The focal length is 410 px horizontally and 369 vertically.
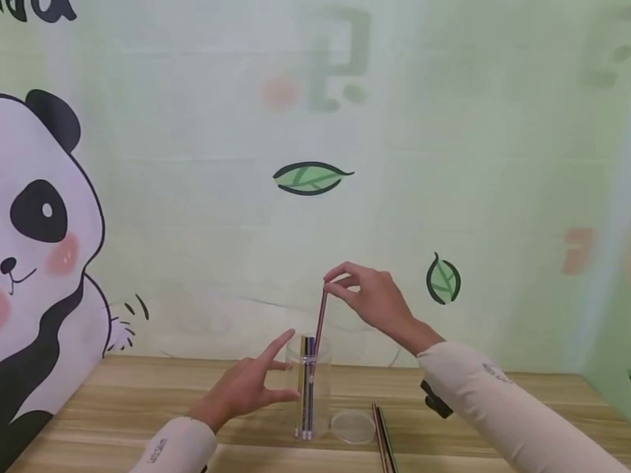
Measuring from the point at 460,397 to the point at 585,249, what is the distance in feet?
1.636

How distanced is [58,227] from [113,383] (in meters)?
0.375

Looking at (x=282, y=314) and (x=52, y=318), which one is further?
(x=282, y=314)

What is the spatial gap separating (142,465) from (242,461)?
244mm

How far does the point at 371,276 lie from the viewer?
1.895 feet

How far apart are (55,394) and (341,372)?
1.788 feet

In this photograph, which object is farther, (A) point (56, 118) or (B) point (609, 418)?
(B) point (609, 418)

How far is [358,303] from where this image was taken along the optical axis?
56.1cm

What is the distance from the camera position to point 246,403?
57.4 cm

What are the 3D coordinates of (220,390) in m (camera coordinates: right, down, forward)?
(-0.133, 0.239, 0.564)

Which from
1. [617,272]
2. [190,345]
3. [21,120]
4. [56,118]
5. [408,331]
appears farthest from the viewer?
[190,345]

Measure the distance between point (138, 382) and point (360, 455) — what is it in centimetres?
45.8

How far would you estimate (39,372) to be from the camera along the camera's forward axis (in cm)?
62.5

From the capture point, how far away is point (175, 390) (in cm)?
79.6

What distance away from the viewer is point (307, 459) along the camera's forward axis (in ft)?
2.100

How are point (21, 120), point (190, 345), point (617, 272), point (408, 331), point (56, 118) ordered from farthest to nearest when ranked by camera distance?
point (190, 345)
point (617, 272)
point (56, 118)
point (21, 120)
point (408, 331)

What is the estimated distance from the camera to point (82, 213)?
724 mm

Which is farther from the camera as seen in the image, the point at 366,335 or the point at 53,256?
the point at 366,335

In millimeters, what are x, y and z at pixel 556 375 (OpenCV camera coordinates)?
(501, 325, 911)

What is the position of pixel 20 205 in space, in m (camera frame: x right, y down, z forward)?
(-0.437, -0.051, 0.573)

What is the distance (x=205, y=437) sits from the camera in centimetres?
48.5

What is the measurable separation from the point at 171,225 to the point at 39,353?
321 mm

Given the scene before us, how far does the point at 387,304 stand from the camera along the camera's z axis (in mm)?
537
